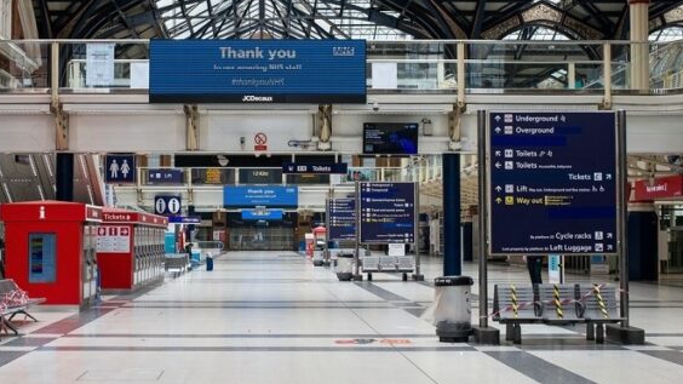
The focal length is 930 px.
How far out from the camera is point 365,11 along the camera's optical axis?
55.5 meters

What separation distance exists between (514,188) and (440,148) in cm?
770

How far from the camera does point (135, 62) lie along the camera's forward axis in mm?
19560

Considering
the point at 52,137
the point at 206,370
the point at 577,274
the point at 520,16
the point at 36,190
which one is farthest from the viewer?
the point at 520,16

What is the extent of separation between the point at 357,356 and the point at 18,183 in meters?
21.0

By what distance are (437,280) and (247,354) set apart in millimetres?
3464

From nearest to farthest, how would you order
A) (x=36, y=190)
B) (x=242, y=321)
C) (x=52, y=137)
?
(x=242, y=321), (x=52, y=137), (x=36, y=190)

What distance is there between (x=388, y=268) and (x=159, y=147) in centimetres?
1323

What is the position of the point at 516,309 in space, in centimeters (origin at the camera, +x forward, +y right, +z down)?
(1354, 248, 168)

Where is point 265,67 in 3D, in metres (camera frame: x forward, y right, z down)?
(18.98, -1.56, -2.56)

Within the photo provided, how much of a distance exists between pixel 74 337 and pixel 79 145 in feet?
23.9

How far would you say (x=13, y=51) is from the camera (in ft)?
66.2

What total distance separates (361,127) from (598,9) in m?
29.8

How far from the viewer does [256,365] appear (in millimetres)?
10971

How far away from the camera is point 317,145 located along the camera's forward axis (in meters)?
20.4

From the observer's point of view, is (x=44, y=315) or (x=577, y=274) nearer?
(x=44, y=315)

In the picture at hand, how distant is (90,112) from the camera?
1982 centimetres

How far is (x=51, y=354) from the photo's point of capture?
11.7m

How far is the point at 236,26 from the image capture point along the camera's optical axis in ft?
221

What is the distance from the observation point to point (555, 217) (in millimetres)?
13437

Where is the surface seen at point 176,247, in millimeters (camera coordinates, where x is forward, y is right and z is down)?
(46539, -8369, 2824)

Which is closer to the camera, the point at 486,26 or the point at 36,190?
the point at 36,190

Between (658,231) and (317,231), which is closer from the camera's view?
(658,231)
